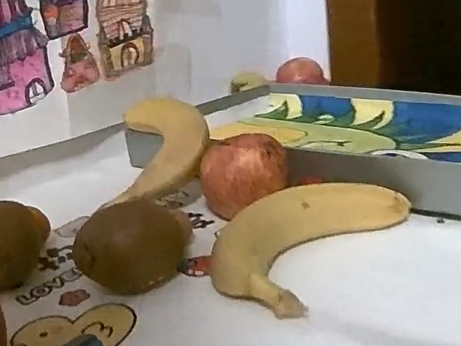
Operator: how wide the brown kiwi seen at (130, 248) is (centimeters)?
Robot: approx. 5.9 centimeters
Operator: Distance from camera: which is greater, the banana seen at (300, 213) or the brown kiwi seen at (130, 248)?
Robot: the banana
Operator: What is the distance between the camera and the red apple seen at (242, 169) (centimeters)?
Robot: approx. 37.4 centimeters
